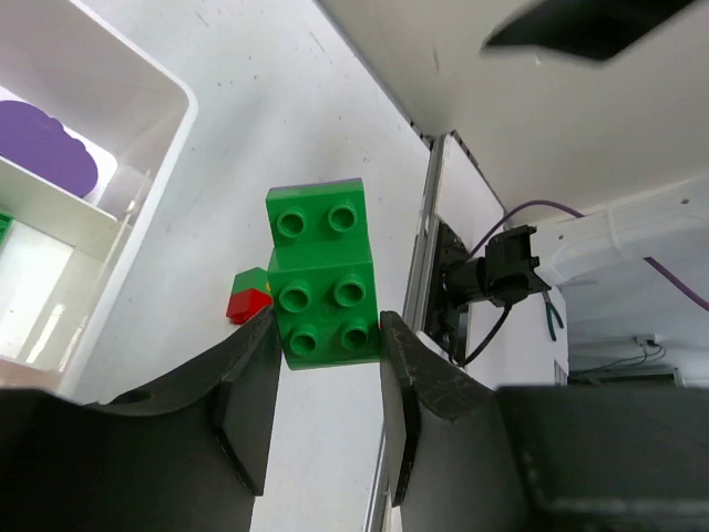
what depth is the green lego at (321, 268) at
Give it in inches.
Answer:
It's about 5.1 inches away.
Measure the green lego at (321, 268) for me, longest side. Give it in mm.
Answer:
It's about 59 millimeters long.
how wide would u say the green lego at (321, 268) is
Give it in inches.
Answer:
roughly 1.2 inches
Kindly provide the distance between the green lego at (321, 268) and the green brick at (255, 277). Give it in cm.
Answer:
Looks like 23.5 centimeters.
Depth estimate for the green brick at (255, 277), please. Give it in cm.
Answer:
Estimated at 35.5 centimeters.
